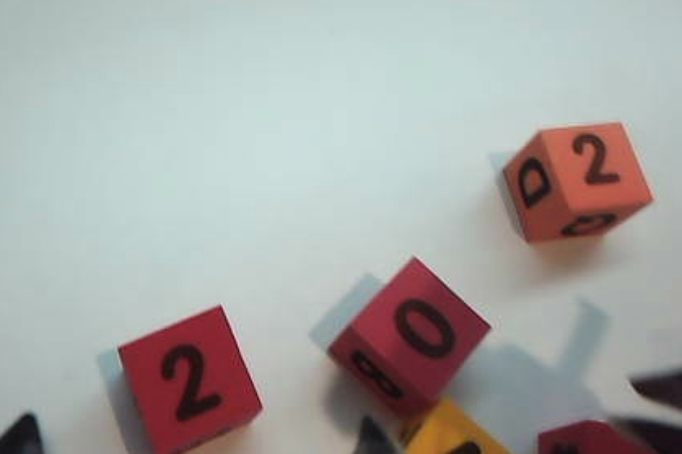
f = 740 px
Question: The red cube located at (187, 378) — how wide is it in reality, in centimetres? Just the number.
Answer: 4.9

